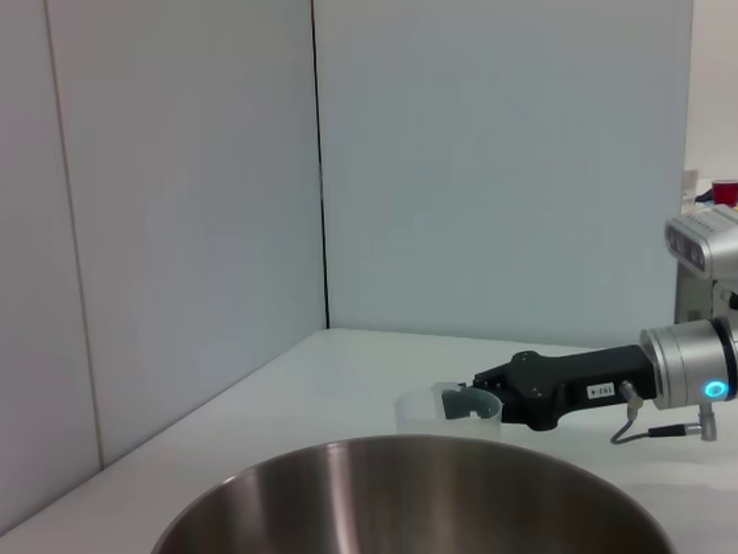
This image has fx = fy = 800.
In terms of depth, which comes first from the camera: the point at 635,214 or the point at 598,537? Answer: the point at 598,537
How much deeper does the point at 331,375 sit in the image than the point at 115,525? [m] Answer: 0.273 m
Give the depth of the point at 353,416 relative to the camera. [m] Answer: 0.708 m
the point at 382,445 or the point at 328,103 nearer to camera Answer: the point at 382,445
